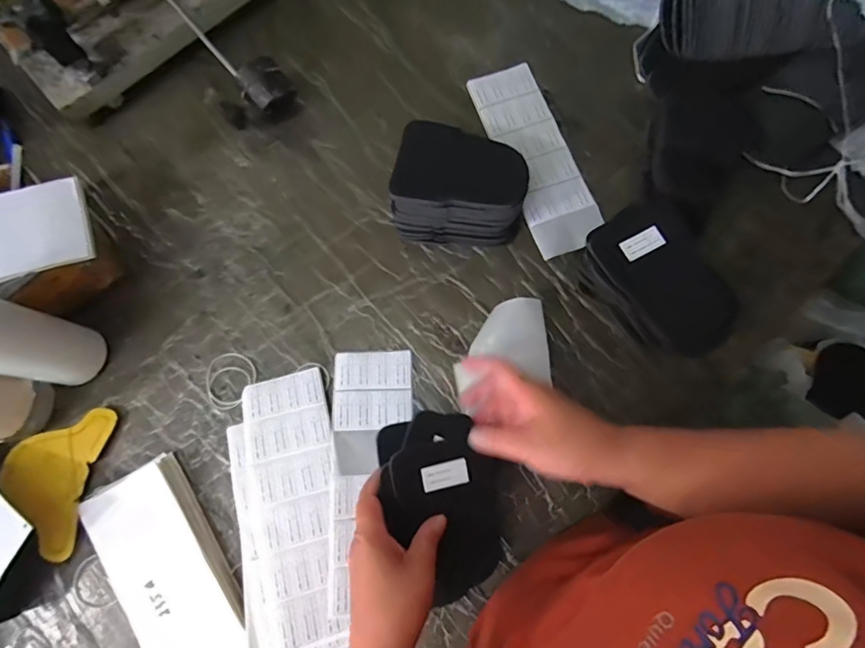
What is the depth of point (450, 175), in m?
0.469
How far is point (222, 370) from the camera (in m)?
0.506
